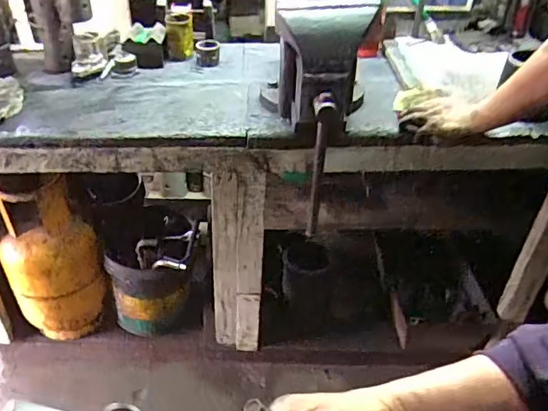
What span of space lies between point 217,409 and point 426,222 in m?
0.89

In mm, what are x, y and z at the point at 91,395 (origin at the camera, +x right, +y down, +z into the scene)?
(-607, 629, 1565)

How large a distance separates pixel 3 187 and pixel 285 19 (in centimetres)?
85.1

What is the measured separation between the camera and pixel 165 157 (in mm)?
1208

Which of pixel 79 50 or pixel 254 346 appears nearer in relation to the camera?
pixel 79 50

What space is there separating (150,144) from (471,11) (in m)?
0.99

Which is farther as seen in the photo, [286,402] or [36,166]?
[36,166]

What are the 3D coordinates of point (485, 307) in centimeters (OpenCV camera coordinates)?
(63.6, 31.8, 164.4)

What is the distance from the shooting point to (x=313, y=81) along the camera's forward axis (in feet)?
3.47

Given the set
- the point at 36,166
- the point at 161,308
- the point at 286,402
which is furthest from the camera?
the point at 161,308

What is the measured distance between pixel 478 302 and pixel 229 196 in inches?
34.77

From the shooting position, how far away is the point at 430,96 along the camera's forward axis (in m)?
1.25

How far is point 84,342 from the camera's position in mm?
1576

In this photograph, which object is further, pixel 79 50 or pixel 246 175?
pixel 79 50

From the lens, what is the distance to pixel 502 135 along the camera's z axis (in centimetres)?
114.8

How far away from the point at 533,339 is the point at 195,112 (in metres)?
1.00

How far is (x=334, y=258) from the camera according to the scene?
165.6cm

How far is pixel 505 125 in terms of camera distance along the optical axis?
1126mm

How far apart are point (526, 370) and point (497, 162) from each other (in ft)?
2.90

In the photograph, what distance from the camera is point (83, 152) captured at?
117.9 centimetres

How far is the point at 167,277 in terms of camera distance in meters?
1.43

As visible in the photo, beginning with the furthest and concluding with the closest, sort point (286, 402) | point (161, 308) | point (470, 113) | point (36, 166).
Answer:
point (161, 308) > point (36, 166) > point (470, 113) > point (286, 402)

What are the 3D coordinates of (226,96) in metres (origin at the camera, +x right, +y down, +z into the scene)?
(-0.134, -0.286, 1.374)
